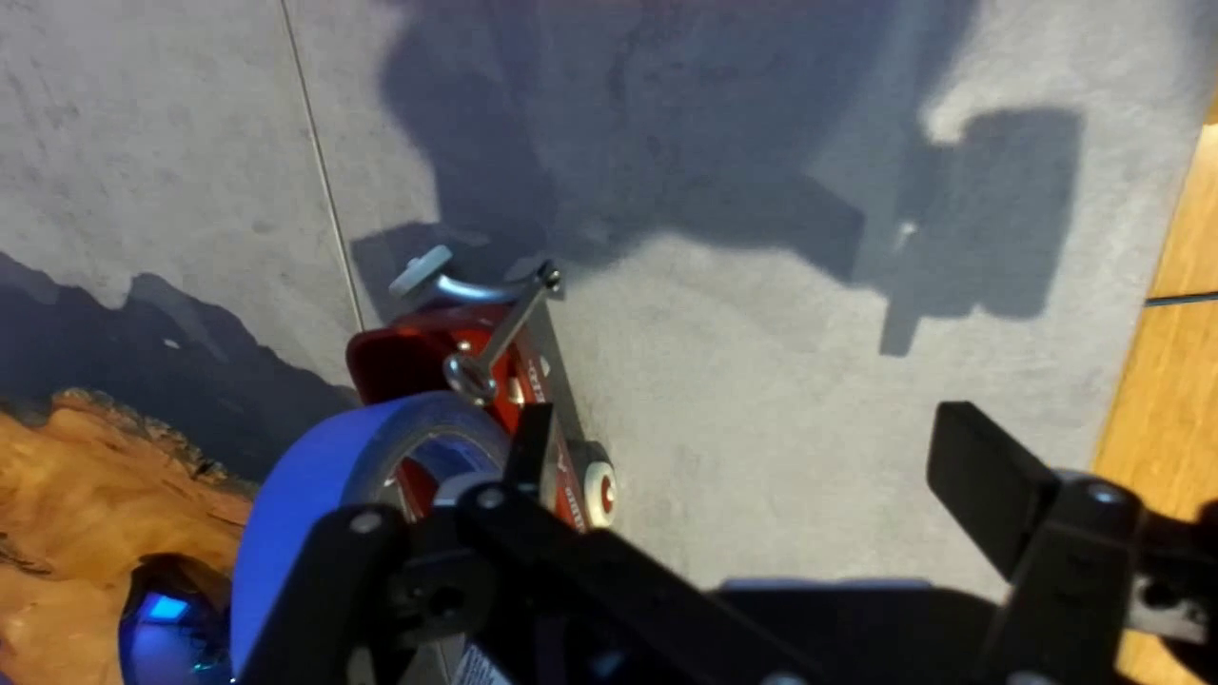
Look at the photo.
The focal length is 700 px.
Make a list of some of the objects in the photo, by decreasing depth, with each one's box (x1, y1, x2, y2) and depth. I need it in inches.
- shiny dark blue object: [118, 555, 232, 685]; 11.7 in
- blue tape roll: [230, 391, 508, 674]; 5.9 in

